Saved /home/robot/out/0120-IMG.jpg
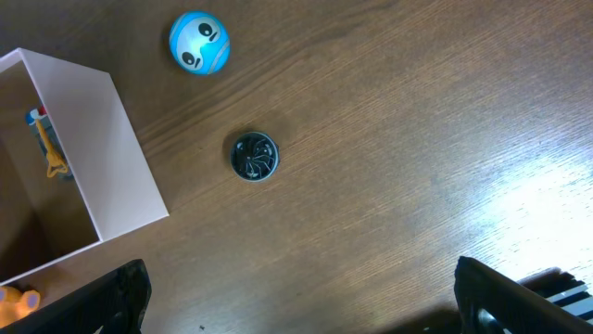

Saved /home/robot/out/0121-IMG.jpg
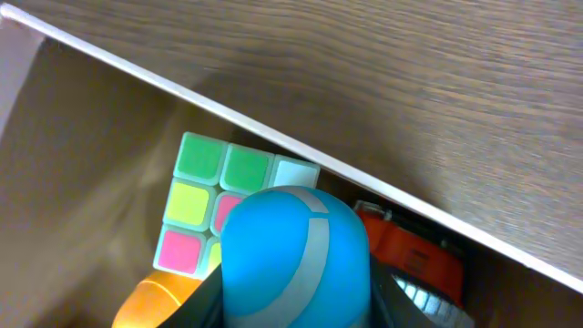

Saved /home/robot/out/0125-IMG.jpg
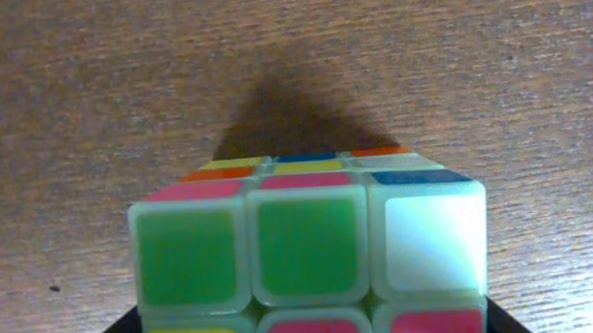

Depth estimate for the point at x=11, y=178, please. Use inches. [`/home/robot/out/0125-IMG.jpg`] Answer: 5.3 inches
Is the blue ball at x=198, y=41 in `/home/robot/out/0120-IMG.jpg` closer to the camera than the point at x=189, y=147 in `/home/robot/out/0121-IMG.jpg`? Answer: no
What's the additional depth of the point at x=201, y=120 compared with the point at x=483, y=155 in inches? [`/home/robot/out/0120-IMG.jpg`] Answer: 1.9 inches
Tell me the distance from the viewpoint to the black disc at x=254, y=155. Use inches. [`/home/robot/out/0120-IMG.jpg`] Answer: 12.5 inches
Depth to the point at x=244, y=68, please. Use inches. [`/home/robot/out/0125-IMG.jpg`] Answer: 4.9 inches
